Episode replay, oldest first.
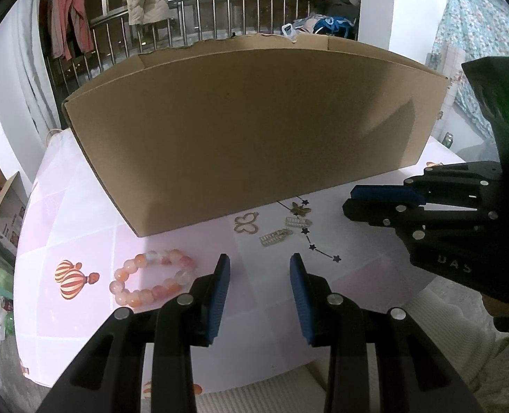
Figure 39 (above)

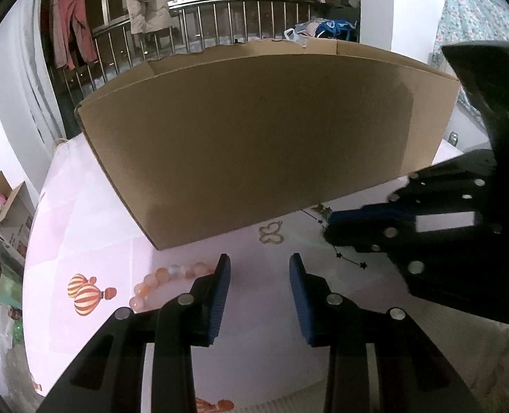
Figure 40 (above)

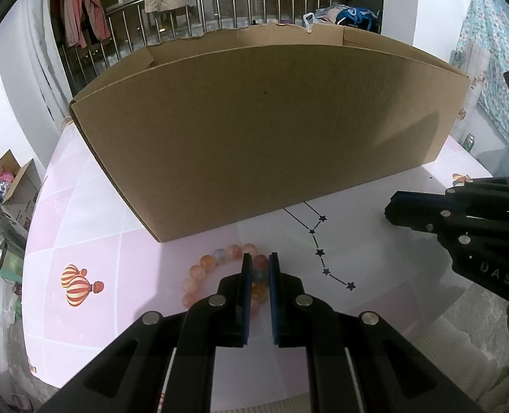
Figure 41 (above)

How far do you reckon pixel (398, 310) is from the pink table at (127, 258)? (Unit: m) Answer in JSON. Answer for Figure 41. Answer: {"result_m": 0.193}
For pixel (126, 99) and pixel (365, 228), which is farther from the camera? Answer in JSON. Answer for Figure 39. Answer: {"result": "pixel (365, 228)"}
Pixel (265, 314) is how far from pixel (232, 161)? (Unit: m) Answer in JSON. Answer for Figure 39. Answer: {"result_m": 0.091}
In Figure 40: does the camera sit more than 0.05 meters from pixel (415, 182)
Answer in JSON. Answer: {"result": true}
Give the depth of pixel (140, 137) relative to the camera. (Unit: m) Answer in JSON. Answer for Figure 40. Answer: {"result_m": 0.085}
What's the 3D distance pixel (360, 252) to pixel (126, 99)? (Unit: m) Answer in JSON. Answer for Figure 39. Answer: {"result_m": 0.165}
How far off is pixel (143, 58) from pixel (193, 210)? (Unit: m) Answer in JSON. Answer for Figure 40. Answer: {"result_m": 2.234}
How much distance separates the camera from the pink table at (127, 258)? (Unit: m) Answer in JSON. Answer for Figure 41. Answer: {"result_m": 0.139}
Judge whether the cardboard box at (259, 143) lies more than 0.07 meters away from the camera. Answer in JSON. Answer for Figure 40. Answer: {"result": true}
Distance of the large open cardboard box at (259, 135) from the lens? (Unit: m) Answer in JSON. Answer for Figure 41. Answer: {"result_m": 0.098}
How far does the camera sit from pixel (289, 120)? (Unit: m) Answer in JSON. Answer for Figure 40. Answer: {"result_m": 0.101}
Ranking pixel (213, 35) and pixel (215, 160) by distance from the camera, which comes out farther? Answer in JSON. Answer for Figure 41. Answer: {"result": "pixel (213, 35)"}
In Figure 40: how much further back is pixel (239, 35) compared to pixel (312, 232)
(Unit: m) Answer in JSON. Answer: {"result_m": 1.497}
